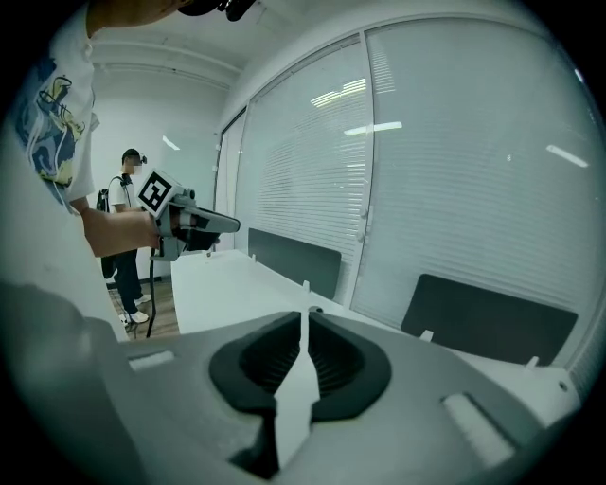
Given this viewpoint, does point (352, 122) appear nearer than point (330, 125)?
Yes

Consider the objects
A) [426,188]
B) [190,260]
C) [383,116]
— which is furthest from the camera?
[190,260]

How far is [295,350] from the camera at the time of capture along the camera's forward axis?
0.304 ft

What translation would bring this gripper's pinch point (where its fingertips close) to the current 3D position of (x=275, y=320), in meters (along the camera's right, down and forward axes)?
(-0.012, 0.000, -0.020)

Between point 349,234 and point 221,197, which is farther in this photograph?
point 221,197

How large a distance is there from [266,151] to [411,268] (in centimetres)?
112.2

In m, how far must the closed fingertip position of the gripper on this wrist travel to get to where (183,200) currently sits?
0.241

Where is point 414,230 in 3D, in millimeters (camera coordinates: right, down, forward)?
(379, -35, 421)

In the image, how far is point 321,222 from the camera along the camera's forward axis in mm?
672

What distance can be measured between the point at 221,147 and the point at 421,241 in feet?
8.372

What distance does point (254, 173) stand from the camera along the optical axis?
41.54 inches

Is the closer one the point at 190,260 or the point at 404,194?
the point at 404,194

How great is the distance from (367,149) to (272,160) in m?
0.649

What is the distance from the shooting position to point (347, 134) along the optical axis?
54.4cm

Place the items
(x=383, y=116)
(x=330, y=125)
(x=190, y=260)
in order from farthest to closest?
(x=190, y=260)
(x=330, y=125)
(x=383, y=116)

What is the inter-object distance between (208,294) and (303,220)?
590 mm

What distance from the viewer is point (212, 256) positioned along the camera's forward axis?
1041mm

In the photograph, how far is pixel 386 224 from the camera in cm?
48.3

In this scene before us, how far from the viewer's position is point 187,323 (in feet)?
1.228

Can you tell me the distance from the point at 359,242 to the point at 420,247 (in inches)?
8.93

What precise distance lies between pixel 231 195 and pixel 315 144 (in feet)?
3.690

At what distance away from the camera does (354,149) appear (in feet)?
1.751

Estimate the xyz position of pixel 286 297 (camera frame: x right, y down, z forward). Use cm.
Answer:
(-8.1, 26.5, 63.6)

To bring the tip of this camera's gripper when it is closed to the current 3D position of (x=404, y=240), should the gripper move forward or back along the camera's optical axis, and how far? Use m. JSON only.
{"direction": "forward", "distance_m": 0.338}

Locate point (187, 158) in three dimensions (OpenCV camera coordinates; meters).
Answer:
(-1.735, -1.220, 1.603)

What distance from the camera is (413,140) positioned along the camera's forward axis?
1.248 ft

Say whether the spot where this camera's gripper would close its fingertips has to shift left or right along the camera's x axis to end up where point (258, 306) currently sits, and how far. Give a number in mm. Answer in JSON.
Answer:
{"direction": "left", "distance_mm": 184}
